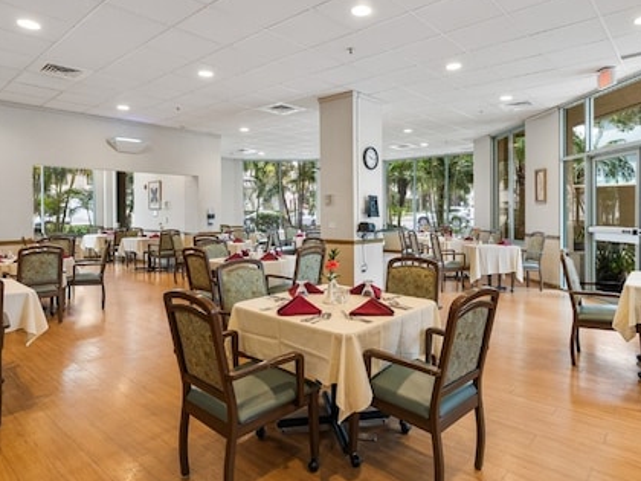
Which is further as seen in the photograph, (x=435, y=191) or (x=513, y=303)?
(x=435, y=191)

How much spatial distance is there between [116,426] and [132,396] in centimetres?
46

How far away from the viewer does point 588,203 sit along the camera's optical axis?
280 inches

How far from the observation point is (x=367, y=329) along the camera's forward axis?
2.46 meters

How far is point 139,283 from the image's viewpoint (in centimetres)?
839

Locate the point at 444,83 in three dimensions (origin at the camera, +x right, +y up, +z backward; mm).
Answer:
(1768, 2235, -5955)

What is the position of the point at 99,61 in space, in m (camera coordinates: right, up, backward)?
(-2.61, 2.13, -5.07)

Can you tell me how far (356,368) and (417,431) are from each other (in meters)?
0.85

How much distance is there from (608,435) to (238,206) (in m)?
13.4

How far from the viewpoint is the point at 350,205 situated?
6.76m

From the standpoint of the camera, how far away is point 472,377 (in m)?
2.34

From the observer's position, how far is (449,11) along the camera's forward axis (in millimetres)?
3719

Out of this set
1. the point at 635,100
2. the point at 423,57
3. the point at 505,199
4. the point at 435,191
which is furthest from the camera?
the point at 435,191

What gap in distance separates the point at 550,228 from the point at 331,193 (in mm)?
4217

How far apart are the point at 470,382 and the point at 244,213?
13709mm

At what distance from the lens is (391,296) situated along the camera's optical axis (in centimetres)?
317

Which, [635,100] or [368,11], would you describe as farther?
[635,100]

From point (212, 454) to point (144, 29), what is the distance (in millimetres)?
3777

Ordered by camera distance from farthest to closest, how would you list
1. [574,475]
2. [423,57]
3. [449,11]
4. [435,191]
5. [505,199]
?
[435,191] > [505,199] > [423,57] > [449,11] > [574,475]

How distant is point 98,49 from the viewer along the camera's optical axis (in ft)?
15.3

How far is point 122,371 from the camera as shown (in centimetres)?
391

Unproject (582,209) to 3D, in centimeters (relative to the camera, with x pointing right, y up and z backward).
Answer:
(448, 54, -730)
